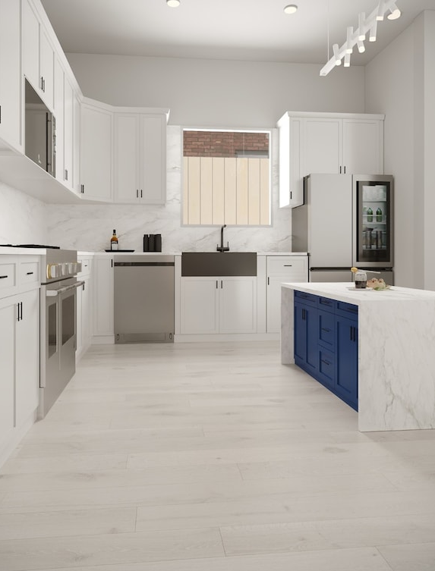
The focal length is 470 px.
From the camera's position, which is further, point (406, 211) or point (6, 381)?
point (406, 211)

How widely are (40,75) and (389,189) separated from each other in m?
3.70

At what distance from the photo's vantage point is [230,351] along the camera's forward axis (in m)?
4.61

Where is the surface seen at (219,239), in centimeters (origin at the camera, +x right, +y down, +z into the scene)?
(2, -56, 567)

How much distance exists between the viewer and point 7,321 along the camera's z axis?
2.05m

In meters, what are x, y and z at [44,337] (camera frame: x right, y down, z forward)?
(-0.98, 0.29, 2.64)

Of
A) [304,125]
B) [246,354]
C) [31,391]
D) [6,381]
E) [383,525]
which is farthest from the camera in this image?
[304,125]

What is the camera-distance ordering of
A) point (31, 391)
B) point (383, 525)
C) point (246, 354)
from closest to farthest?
point (383, 525) < point (31, 391) < point (246, 354)

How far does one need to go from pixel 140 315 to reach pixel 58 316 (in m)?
2.05

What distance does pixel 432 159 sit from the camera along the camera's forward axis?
4548 millimetres

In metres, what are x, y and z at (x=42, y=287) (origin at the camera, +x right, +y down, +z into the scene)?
(-0.99, 0.01, 2.63)

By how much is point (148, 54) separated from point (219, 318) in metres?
3.16

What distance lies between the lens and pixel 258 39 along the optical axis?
5.01 meters

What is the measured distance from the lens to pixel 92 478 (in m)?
1.90

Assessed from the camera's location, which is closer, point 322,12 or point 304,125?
point 322,12

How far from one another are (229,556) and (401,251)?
14.1 ft

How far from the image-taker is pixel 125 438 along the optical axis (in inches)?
91.9

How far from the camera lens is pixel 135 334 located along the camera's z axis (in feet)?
16.6

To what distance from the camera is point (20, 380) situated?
2.26m

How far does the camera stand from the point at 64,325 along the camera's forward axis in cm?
319

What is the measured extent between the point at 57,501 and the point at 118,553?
0.43 m

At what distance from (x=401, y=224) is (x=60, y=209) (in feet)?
12.5

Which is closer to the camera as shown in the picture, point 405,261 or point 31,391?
point 31,391
